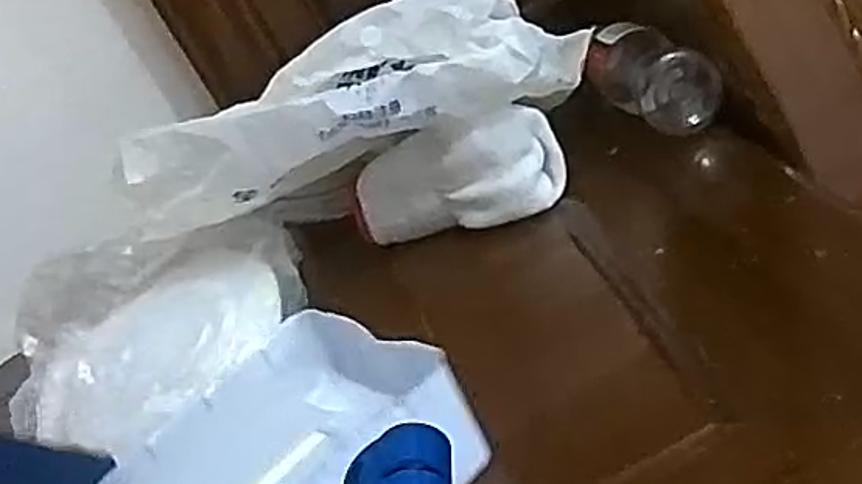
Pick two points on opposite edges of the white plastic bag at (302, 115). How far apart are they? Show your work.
Real size ≈ 14.7 cm
Edges: (124, 184), (537, 26)
Apparent size = √((537 - 124)² + (184 - 26)²) = 442 px
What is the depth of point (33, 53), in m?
0.464
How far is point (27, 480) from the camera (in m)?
0.228
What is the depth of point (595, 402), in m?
0.222
